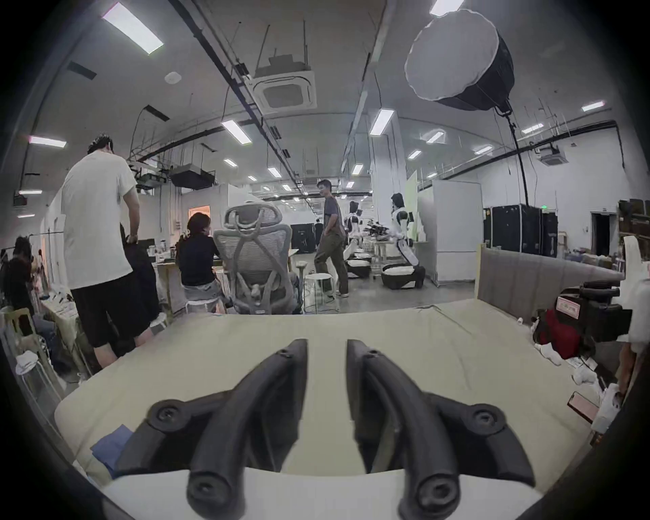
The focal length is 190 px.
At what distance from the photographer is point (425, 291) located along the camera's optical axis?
2.696m

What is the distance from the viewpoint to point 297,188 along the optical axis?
7943mm

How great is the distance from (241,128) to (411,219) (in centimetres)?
394.3

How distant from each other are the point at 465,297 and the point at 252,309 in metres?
2.682

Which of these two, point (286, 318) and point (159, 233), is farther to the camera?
point (159, 233)

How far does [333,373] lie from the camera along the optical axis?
1.907 feet

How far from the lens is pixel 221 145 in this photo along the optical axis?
589.9 centimetres

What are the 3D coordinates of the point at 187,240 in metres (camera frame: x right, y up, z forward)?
(-1.192, 0.177, 1.387)

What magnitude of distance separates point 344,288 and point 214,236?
2132 mm

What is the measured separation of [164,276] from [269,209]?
186.4cm

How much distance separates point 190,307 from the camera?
4.390 feet

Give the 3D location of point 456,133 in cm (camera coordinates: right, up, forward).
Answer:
(508.2, 496.5, 528.2)

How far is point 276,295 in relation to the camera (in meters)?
1.274

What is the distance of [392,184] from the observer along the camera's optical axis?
18.180 feet

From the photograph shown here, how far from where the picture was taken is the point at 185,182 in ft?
17.120

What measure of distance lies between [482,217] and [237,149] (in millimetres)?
7982

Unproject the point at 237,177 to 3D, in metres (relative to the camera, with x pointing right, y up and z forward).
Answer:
(-3.889, 3.677, 7.427)

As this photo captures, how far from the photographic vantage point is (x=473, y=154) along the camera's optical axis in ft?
19.376

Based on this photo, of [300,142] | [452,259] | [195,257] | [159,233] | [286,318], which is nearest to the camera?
[286,318]

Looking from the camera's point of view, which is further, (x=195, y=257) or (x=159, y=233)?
(x=159, y=233)

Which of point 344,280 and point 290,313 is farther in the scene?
point 344,280

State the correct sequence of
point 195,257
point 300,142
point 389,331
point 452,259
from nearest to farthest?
point 389,331 < point 195,257 < point 452,259 < point 300,142

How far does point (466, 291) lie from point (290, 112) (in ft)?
22.093
